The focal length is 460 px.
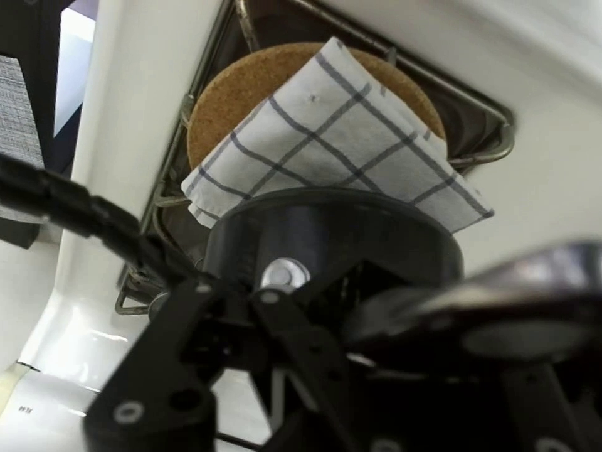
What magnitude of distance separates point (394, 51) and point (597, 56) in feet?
0.423

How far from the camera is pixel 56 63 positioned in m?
0.599

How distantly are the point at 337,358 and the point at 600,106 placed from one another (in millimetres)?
314

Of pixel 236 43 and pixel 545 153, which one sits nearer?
pixel 236 43

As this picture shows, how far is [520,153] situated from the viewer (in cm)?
35.3

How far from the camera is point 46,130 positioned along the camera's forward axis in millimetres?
636

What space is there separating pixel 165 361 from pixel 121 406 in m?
0.015

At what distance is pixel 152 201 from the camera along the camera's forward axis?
42.8 centimetres

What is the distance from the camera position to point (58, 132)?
77.5 cm

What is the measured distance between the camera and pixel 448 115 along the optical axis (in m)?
0.343

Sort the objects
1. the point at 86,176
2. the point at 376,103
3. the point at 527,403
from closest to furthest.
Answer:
1. the point at 527,403
2. the point at 376,103
3. the point at 86,176

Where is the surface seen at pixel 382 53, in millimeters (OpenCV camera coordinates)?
(53, -114, 308)

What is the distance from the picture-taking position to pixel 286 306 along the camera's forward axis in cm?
11.9

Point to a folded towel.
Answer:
[324, 148]

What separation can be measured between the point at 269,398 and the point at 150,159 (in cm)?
32.0

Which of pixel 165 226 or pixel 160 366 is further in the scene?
pixel 165 226

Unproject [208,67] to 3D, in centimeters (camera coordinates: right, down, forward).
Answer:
(-6.7, -11.5, 33.1)

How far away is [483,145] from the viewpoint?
35.5 centimetres

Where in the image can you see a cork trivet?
[225,117]
